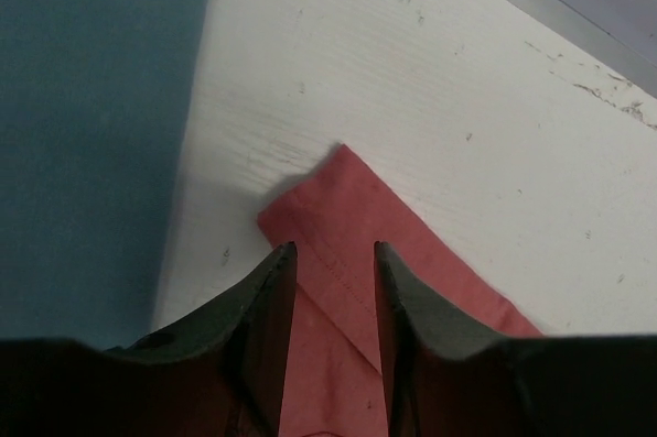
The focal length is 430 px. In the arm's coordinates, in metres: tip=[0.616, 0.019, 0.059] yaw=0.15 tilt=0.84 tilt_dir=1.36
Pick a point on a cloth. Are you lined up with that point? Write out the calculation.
Cloth: pixel (342, 210)
Going straight down, the gripper lands at: (307, 228)
Offset right in the image ≈ 0.015 m
Offset up in the image ≈ 0.007 m
Image right, in the arm's axes = (cos(yaw), sin(yaw)) = (cos(0.15), sin(0.15)) = (0.989, 0.149)
Image up, in the arm's axes = (-sin(yaw), cos(yaw)) = (-0.149, 0.989)
Move = offset right · image right + offset up · image up = 0.015 · (0.989, 0.149) + 0.007 · (-0.149, 0.989) = (0.014, 0.009) m
Target = tip + move = (0.616, 0.019) + (0.014, 0.009) = (0.630, 0.028) m
Distance to move = √(0.014² + 0.009²) = 0.017 m
Lined up (within 0.02 m)? 0.017 < 0.02, so yes
